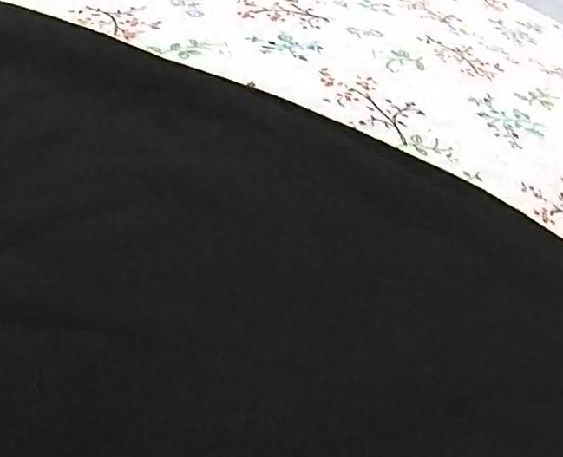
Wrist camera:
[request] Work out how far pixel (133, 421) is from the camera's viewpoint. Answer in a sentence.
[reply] In camera coordinates, pixel (133, 421) has a depth of 152 millimeters.
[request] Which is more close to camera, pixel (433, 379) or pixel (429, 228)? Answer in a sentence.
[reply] Weighing pixel (433, 379) against pixel (429, 228) for camera distance, the nearer is pixel (433, 379).
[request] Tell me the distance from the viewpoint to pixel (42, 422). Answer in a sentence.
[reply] The camera depth at pixel (42, 422) is 147 millimeters.
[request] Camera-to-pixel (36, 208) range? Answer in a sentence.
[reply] Pixel (36, 208) lies at roughly 202 millimeters from the camera.
